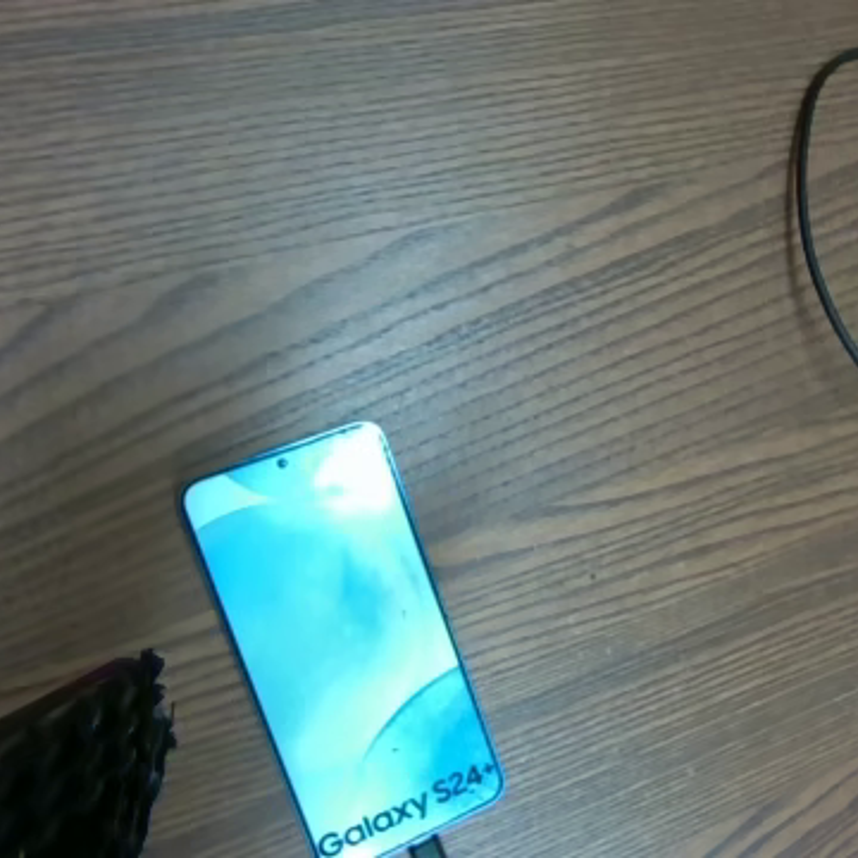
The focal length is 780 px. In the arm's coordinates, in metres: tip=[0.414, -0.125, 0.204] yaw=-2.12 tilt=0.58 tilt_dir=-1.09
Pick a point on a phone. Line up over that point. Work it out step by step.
Phone: at (330, 608)
Spot straight below the gripper: (358, 534)
Error right in the image ~ -0.010 m
Error up in the image ~ -0.026 m
Image right, in the arm's axes = (cos(yaw), sin(yaw)) = (cos(-2.12), sin(-2.12)) = (-0.522, -0.853)
Image up, in the arm's axes = (-sin(yaw), cos(yaw)) = (0.853, -0.522)
Move = error right * image right + error up * image up = -0.010 * (-0.522, -0.853) + (-0.026) * (0.853, -0.522) = (-0.017, 0.022) m
Target = tip + move = (0.414, -0.125) + (-0.017, 0.022) = (0.397, -0.103) m
Distance to move = sqrt((-0.017)**2 + 0.022**2) = 0.028 m
Already lined up (within 0.02 m)? 0.028 >= 0.02, so no
